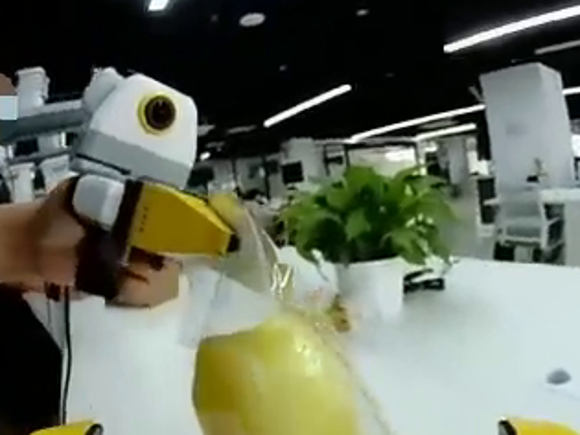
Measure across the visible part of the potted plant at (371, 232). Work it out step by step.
True span ≈ 27.7 cm
Edge pixels: (336, 264), (434, 177)
Span in the image = √((434 − 336)² + (264 − 177)²) = 131 px
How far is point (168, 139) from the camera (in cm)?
22.5
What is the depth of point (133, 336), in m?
0.939
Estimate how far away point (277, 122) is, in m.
5.604
